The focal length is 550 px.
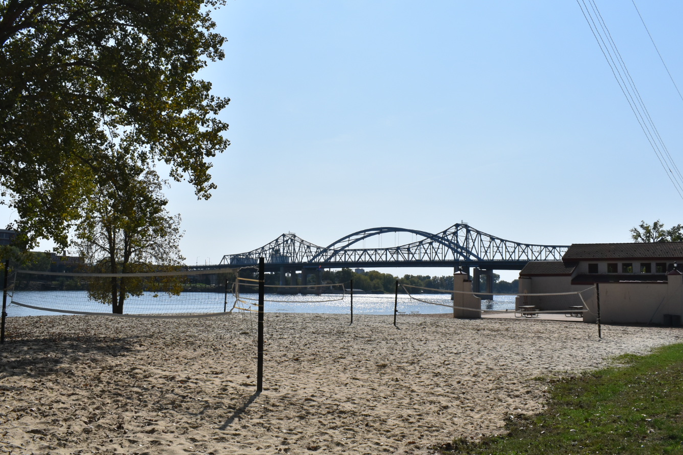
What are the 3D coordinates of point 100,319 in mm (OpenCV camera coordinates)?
(-9119, 3490, 20587)

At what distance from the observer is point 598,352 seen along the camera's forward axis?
590 inches

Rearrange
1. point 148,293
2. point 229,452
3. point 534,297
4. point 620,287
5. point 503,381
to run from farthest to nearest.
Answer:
point 148,293 → point 534,297 → point 620,287 → point 503,381 → point 229,452

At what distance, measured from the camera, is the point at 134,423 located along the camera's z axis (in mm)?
6666

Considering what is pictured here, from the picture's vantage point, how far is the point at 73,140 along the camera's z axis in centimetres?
1418

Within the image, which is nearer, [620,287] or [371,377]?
[371,377]

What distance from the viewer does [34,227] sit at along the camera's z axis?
665 inches

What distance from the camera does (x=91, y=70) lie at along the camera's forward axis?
597 inches

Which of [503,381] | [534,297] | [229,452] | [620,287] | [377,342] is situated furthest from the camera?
[534,297]

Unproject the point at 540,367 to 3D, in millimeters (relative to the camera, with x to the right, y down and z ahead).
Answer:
(4262, 3016, 12049)

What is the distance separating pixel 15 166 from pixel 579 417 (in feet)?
46.5

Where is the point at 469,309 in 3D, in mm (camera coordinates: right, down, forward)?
(6057, 3892, 26384)

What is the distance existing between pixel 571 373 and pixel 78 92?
47.1ft

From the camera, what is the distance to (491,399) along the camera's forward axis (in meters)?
8.79

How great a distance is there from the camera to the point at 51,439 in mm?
5817

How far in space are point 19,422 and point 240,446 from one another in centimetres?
258

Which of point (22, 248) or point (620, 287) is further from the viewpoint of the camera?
point (620, 287)

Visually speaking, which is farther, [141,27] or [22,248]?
[22,248]

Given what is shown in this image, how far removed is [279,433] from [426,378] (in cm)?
445

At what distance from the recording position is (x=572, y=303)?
36.2 m

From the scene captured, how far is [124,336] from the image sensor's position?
15116 mm

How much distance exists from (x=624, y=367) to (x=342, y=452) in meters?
8.35

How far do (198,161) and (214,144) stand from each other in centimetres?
74
